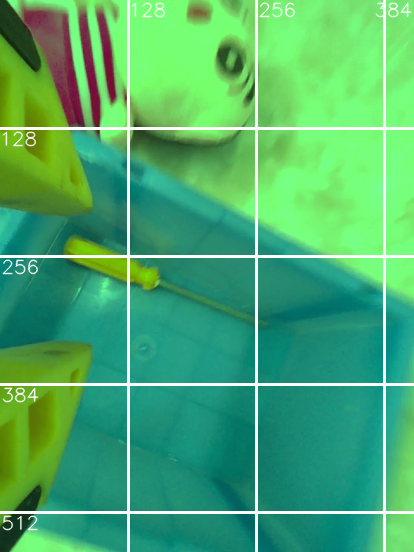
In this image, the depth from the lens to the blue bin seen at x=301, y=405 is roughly 22.8 cm.
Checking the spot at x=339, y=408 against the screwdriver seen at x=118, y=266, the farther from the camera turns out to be the screwdriver seen at x=118, y=266.
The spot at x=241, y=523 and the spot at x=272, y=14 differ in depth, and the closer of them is the spot at x=241, y=523.
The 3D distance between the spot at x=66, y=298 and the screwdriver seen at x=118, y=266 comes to 4.5 cm.
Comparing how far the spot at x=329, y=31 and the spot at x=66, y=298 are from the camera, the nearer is the spot at x=66, y=298.
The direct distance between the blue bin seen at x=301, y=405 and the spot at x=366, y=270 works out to 15.4 cm.
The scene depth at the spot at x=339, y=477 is 17.5 cm.
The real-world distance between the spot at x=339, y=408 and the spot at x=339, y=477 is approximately 3.6 cm.
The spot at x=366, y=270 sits 31.4 cm from the camera.
